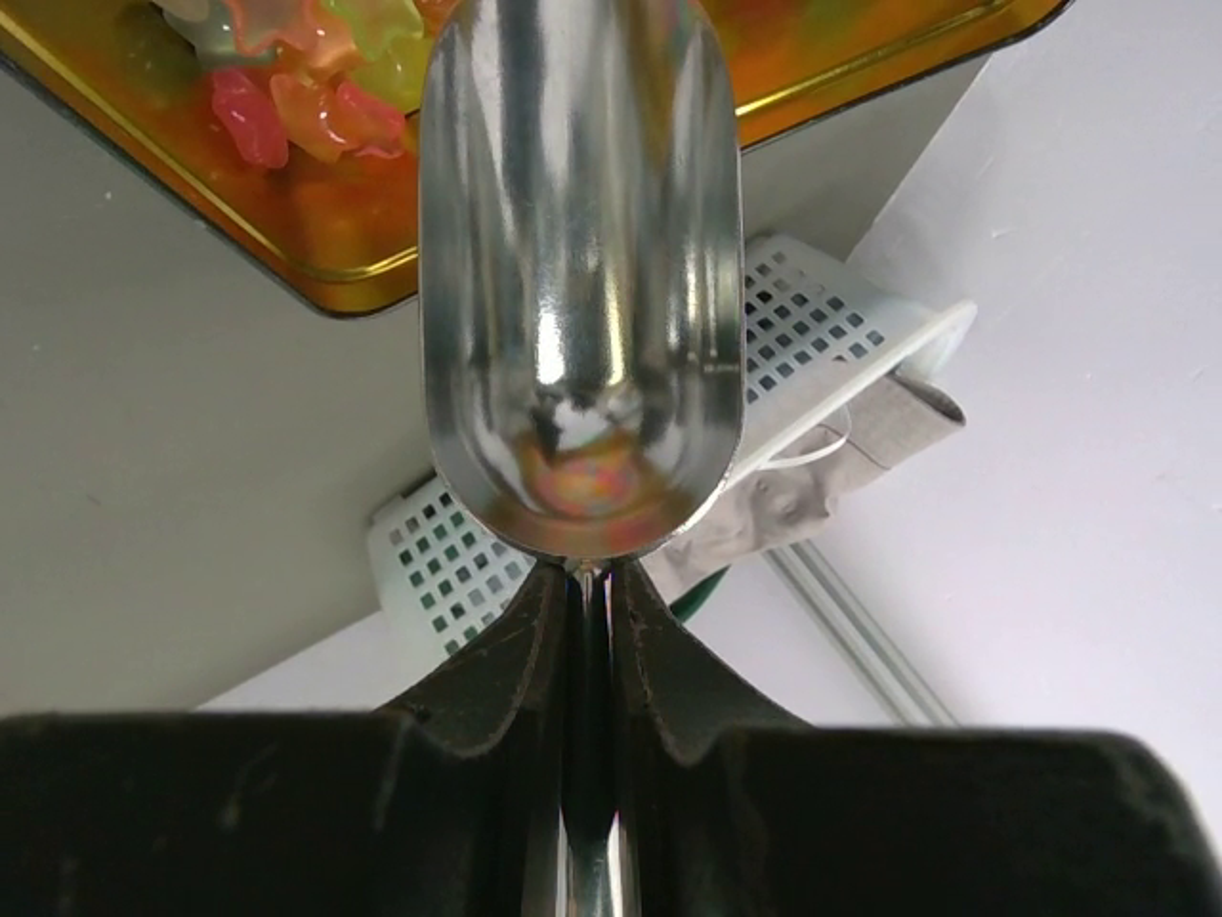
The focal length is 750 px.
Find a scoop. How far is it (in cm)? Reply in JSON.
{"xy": [583, 220], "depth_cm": 10.8}
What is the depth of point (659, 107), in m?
0.104
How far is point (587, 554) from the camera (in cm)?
11.7
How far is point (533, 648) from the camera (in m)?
0.093
